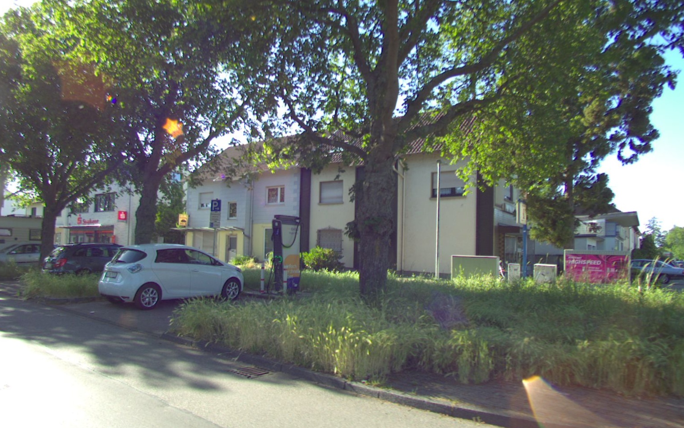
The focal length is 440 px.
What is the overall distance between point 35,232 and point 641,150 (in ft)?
94.9

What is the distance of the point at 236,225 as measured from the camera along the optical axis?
102 feet

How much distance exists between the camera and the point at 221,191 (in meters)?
32.4

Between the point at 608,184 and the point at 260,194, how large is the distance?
20.5 metres

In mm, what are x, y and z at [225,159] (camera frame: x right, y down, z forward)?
(-4508, -2038, 16924)

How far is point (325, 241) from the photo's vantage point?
90.9ft

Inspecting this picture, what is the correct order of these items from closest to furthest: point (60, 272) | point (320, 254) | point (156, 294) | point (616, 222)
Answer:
point (156, 294), point (60, 272), point (320, 254), point (616, 222)

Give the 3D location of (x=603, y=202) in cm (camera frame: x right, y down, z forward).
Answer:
(1088, -44, 1974)

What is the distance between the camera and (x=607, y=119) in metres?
16.5

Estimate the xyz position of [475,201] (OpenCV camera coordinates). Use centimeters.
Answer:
(654, -58, 2281)

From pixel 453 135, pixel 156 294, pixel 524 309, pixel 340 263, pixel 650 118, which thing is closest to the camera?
pixel 524 309

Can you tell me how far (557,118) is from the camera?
11.3 m

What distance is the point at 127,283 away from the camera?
9.90m

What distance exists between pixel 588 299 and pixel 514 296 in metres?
1.53

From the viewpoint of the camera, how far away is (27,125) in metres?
15.0

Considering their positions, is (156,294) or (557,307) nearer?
(557,307)

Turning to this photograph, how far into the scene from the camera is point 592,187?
59.8 ft

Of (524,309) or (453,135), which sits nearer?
(524,309)

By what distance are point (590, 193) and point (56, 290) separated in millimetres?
18101

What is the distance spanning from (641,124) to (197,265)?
16659 mm

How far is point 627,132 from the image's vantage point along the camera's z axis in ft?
63.1

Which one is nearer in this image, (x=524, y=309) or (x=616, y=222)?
(x=524, y=309)

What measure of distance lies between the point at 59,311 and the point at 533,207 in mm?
17388
